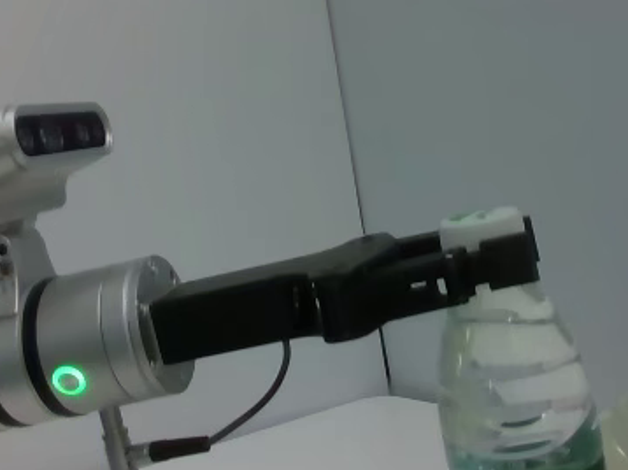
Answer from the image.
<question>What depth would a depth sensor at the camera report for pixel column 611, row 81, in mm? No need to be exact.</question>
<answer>664</answer>
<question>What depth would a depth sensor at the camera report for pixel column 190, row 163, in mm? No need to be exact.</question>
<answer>893</answer>
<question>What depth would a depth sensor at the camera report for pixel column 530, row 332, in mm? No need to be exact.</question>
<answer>393</answer>
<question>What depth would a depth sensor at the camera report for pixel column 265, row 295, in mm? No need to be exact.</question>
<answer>411</answer>
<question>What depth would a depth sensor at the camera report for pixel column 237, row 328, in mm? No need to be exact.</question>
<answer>417</answer>
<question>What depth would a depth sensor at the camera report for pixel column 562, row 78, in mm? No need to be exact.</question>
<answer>703</answer>
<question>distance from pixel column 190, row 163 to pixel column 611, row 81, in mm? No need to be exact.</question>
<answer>373</answer>
